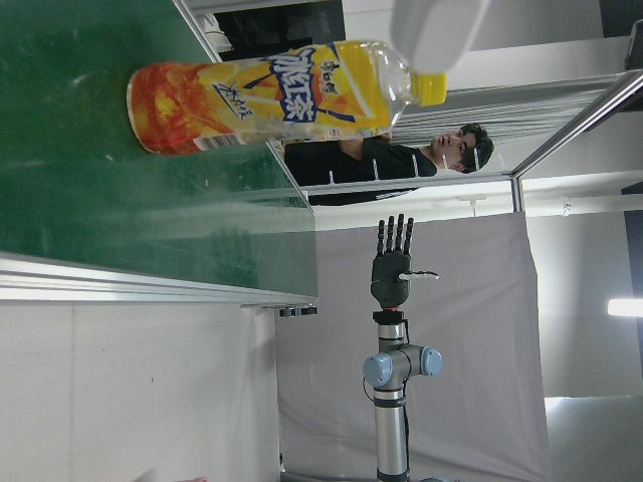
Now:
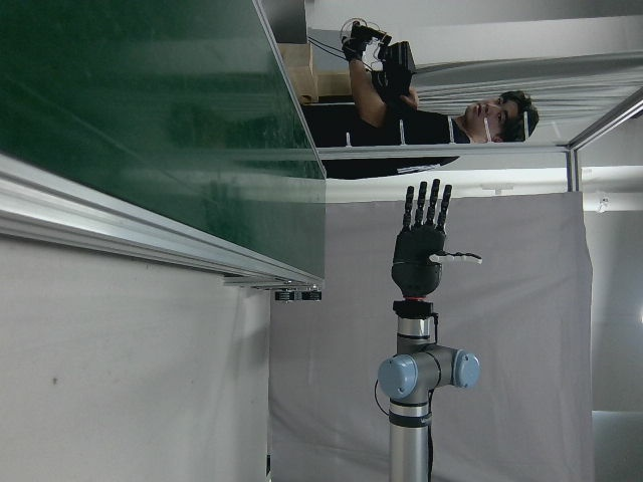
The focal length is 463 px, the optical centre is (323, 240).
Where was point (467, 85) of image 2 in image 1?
[436, 113]
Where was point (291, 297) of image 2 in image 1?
[293, 313]
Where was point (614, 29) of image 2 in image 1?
[567, 54]
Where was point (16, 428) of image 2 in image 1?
[136, 408]
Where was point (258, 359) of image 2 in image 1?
[268, 365]
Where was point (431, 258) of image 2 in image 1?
[400, 277]
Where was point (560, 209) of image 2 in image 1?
[508, 226]
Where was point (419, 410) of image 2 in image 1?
[395, 394]
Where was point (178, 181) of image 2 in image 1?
[238, 266]
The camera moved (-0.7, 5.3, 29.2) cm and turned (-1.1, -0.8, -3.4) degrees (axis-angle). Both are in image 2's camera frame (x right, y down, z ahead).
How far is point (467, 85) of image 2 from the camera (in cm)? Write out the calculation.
Match in image 1: (436, 113)
Lens distortion: small
Corrected for the turn = (436, 113) rotated by (1.1, 0.8, 3.4) degrees = (451, 110)
Shift in y = 110 − 85 = 25 px
Pixels from centre = 110 − 240 = -130 px
Depth = (focal length × move down − pixels from centre × move ahead) ÷ shift = (463 × 5.3 − (-130) × 29.2) ÷ 25 = (2453.9 − (-3796)) ÷ 25 = 6249.9 ÷ 25 = 250.0 cm
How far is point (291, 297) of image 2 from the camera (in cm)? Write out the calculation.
Match in image 1: (293, 313)
Lens distortion: small
Corrected for the turn = (293, 313) rotated by (1.1, 0.8, 3.4) degrees = (296, 302)
Shift in x = 296 − 291 = 5 px, too small to triangulate
Depth by eye ≈ 112.5 cm
